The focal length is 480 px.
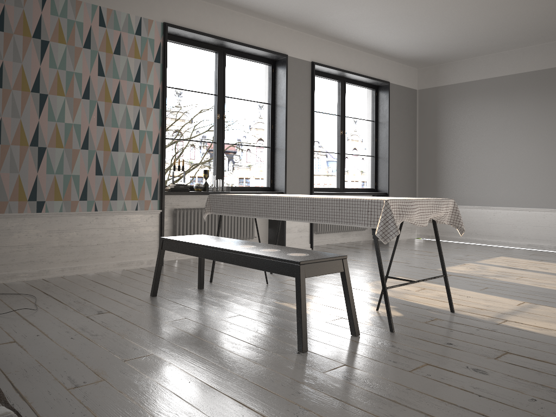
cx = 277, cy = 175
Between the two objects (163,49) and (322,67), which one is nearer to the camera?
(163,49)

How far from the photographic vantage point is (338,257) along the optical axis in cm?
275

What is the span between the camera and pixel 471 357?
2.43 meters

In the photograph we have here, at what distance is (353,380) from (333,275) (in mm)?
2564

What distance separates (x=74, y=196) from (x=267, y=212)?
2086 mm

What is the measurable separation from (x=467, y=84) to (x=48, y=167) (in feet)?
21.0

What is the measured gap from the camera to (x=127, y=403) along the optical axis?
187 centimetres

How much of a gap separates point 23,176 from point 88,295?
1.34 metres

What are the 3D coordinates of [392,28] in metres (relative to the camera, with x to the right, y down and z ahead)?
(1.54, -1.97, 6.43)

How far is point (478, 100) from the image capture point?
7.72m

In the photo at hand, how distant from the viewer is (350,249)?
671cm

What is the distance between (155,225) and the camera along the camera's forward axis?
511 cm

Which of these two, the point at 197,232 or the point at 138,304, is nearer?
the point at 138,304

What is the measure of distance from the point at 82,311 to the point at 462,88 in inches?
269

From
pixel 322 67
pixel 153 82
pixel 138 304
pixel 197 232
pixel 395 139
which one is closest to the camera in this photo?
pixel 138 304

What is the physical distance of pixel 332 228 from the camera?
7.31 m

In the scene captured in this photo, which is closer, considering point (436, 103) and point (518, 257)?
point (518, 257)

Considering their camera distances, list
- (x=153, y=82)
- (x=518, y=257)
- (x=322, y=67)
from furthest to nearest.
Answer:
(x=322, y=67), (x=518, y=257), (x=153, y=82)

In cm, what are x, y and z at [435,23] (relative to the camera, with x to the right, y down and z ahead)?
(204, -197, 622)

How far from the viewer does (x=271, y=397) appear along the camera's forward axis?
1.93 meters

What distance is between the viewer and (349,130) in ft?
181

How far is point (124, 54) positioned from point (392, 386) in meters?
4.12

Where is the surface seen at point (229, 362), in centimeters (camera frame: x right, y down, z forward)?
(-23, 90, 232)
